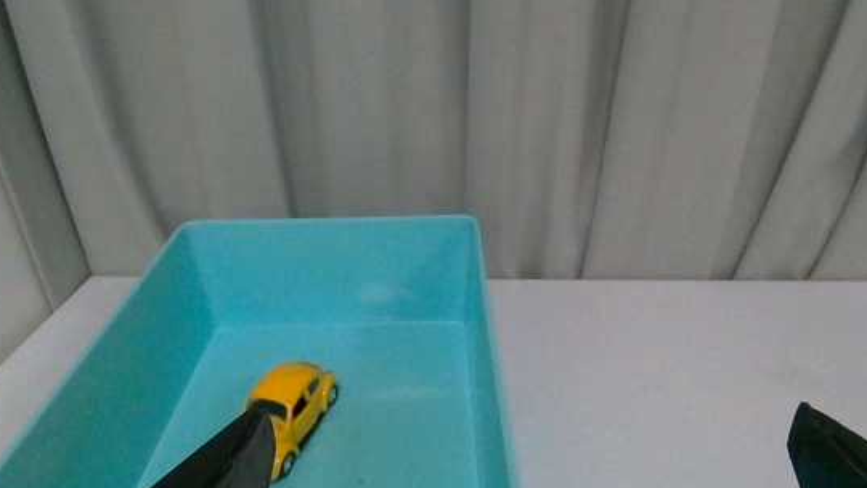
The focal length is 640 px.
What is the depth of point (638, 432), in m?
0.450
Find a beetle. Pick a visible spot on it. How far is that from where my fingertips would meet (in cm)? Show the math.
Where the fingertips would meet: at (519, 414), depth ≈ 10.2 cm
Beetle: at (293, 405), depth ≈ 39.7 cm
Ahead = object depth - fingertip depth = 39.7 - 10.2 = 29.5 cm
Right of the fingertips ≈ -11.5 cm
Down from the fingertips ≈ 5.7 cm
Total distance = sqrt(ahead^2 + right^2 + down^2) = sqrt(29.5^2 + (-11.5)^2 + 5.7^2) = 32.2 cm
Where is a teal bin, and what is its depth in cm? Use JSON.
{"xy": [500, 416], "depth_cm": 30.4}
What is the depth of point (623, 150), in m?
0.508
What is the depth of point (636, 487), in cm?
40.9
